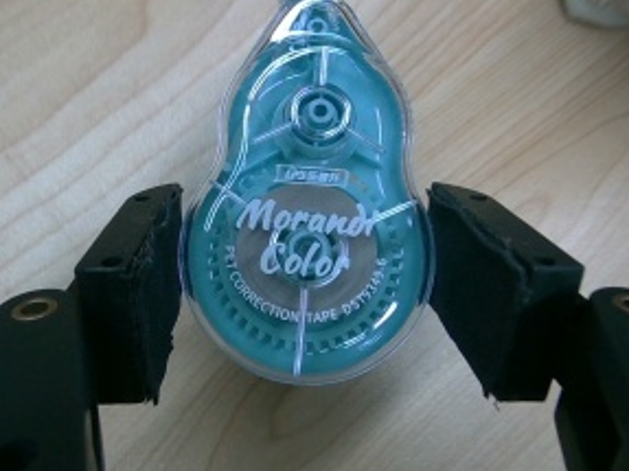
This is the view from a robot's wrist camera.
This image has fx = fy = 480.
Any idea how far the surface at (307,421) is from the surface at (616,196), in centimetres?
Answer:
11.5 cm
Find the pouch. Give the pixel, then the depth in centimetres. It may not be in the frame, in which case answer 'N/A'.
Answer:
N/A
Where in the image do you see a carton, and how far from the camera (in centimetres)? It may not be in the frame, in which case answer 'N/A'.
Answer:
N/A
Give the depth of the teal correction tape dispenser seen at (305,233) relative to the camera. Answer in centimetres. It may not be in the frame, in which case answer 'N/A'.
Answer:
9.0 cm
